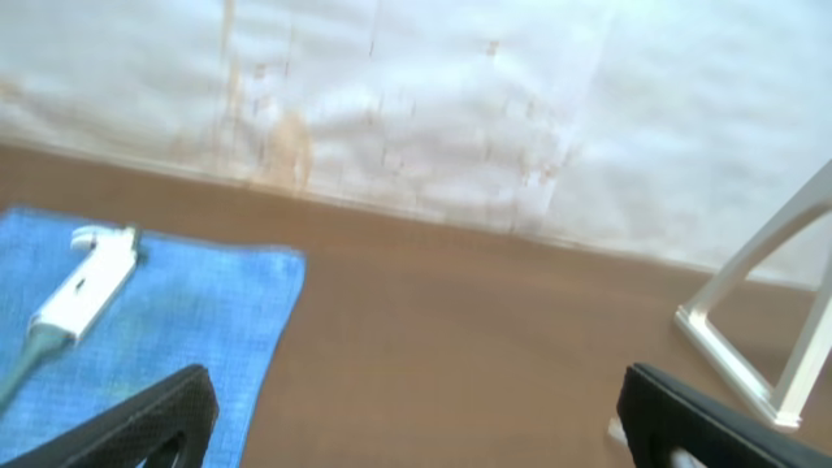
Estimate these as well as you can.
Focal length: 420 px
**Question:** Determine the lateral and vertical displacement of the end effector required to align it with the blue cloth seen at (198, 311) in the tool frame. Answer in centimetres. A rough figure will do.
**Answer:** Left: 19 centimetres, down: 15 centimetres

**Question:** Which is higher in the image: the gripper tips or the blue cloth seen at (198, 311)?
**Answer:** The blue cloth seen at (198, 311)

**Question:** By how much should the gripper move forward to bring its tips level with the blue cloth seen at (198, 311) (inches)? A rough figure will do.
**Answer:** ~8 inches

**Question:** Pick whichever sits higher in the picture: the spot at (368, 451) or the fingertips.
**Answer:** The fingertips

